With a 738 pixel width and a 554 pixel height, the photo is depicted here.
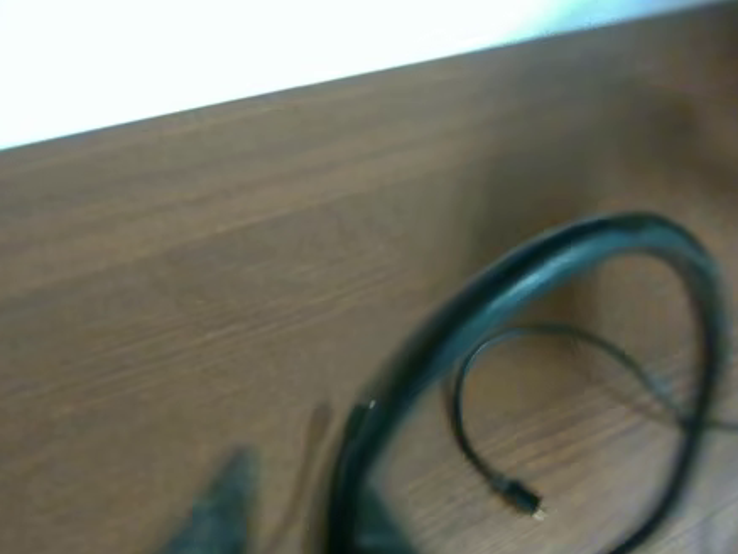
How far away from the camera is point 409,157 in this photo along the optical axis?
1.773 ft

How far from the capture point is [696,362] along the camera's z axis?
0.479 m

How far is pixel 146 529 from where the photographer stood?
0.313m

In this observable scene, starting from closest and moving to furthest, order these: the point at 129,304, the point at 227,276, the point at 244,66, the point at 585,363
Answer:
the point at 129,304
the point at 227,276
the point at 585,363
the point at 244,66

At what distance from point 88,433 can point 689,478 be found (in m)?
0.420

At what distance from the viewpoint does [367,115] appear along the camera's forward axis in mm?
562

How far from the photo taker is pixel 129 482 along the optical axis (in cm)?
32.5

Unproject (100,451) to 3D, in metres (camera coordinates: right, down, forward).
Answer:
(-0.171, 0.112, 0.330)

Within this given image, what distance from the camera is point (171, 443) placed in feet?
1.127

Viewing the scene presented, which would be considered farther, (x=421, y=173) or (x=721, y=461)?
(x=421, y=173)

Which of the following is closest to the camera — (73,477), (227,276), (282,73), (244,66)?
(73,477)

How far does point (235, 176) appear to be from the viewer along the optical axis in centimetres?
47.8

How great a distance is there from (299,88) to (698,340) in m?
0.432

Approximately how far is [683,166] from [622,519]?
0.400 metres

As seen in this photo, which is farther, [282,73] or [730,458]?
[282,73]

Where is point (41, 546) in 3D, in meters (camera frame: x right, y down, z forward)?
(-0.190, 0.157, 0.294)

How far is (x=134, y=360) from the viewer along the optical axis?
0.367 metres

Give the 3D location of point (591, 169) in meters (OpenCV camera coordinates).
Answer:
(0.224, -0.109, 0.589)

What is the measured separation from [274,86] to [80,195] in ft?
0.729

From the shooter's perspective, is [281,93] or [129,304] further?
[281,93]

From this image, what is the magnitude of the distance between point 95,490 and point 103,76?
1.075ft

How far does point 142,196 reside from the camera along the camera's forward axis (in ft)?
1.458

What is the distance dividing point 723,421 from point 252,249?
0.390 metres
